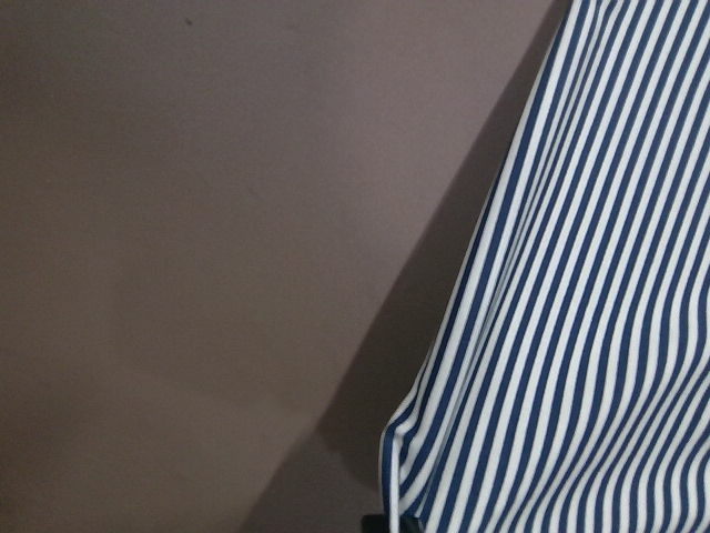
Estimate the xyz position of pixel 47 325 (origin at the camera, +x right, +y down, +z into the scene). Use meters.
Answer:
(-0.117, 0.021, 0.196)

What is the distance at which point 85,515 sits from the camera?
0.193m

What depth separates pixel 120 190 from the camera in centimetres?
19.8

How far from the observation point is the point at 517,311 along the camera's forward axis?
0.622ft

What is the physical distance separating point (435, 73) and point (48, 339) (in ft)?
0.590

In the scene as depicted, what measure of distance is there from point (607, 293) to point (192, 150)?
16.7cm

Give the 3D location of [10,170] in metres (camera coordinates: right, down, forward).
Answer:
(-0.133, -0.038, 0.197)

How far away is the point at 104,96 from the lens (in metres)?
0.199

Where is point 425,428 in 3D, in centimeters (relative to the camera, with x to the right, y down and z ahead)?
(2.4, 5.4, 17.8)

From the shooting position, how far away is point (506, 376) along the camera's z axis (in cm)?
18.6

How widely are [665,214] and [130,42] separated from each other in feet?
0.712

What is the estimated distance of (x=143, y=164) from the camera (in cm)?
19.8

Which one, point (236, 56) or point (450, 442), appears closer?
point (450, 442)

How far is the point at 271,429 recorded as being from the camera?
0.641 feet

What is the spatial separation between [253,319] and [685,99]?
188 millimetres

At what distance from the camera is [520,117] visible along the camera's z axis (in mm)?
200

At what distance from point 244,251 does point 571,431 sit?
0.137 m

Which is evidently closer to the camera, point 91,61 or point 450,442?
point 450,442

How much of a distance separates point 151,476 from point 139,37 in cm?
16.9

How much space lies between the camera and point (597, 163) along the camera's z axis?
7.78 inches
